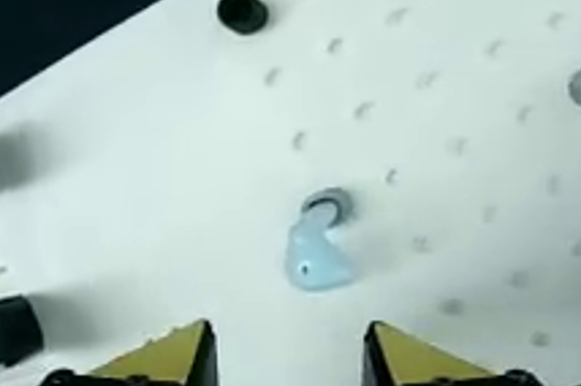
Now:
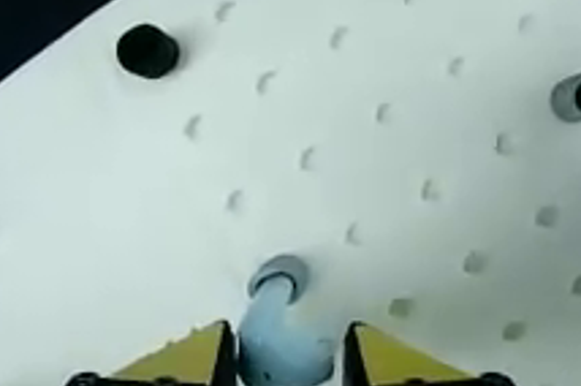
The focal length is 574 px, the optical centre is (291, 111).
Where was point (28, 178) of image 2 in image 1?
[129, 108]
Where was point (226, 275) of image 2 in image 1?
[284, 200]
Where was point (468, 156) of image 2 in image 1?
[493, 124]
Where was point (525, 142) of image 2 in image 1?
[542, 119]
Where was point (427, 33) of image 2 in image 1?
[470, 20]
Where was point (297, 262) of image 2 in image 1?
[343, 193]
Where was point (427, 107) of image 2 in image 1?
[463, 80]
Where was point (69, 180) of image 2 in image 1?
[164, 112]
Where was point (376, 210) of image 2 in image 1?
[412, 160]
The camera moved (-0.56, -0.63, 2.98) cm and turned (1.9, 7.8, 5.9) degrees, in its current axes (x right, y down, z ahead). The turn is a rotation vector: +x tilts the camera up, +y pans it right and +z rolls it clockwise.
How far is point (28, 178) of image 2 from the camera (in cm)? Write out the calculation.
In image 1: (129, 108)
Lens distortion: too large to triangulate
Depth ≈ 13.8 cm
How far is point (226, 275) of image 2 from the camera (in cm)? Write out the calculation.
In image 1: (284, 200)
Lens distortion: too large to triangulate
Depth ≈ 13.0 cm
